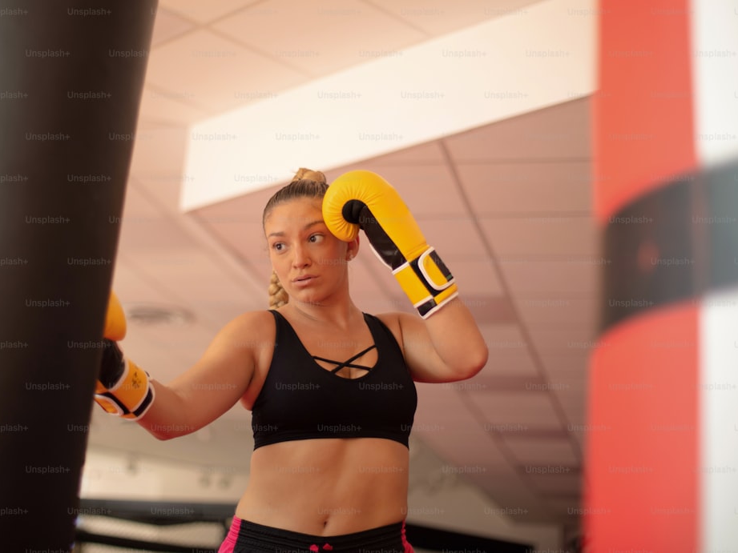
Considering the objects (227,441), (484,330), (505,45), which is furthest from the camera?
(227,441)

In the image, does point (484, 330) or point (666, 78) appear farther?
point (484, 330)

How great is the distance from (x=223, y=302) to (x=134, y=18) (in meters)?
3.80

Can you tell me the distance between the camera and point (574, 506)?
397 inches

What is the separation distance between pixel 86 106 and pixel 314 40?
1776 millimetres

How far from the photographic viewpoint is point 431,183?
3.16m

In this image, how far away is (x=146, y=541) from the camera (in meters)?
3.02

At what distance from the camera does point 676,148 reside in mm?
952

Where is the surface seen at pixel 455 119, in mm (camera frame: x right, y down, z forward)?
(301, -546, 2691)

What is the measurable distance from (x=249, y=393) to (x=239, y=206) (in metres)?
2.12

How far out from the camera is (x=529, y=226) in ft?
11.5

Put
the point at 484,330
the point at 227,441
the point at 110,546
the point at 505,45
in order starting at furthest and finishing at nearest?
the point at 227,441, the point at 484,330, the point at 110,546, the point at 505,45

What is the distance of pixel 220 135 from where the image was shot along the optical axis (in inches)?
124

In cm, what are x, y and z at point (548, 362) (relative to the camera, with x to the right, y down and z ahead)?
(120, 58, 520)

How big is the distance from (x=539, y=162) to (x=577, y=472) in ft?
20.3

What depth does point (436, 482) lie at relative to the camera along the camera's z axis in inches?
394

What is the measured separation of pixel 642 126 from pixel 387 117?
187 centimetres

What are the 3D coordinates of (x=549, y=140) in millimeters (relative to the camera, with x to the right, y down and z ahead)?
(654, -494, 2810)

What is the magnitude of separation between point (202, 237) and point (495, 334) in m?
1.97

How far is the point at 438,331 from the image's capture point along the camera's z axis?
4.39ft

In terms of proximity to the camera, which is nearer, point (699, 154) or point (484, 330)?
point (699, 154)

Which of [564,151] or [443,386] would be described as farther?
[443,386]

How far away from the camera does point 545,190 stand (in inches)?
125
